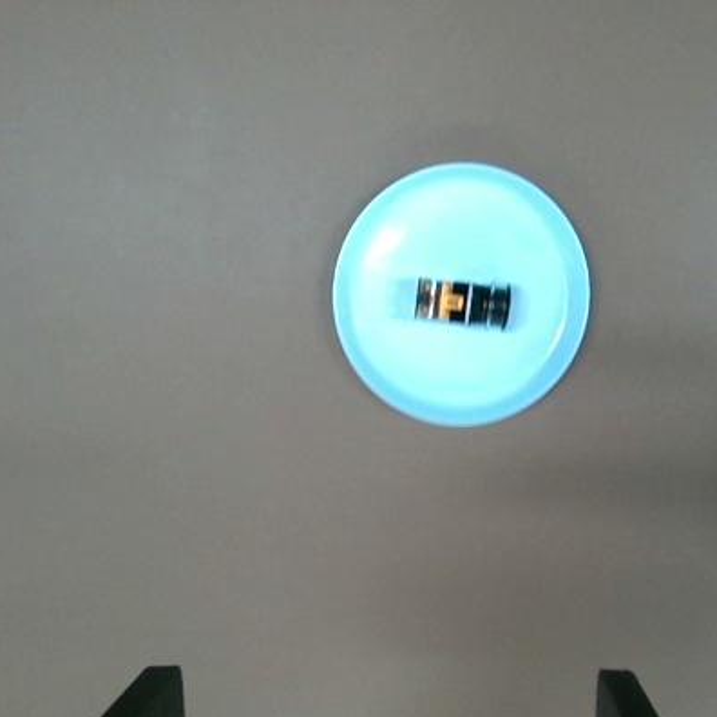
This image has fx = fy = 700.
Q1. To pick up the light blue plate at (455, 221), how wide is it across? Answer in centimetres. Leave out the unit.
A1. 18.5

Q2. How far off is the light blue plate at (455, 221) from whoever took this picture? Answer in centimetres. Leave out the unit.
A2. 50.6

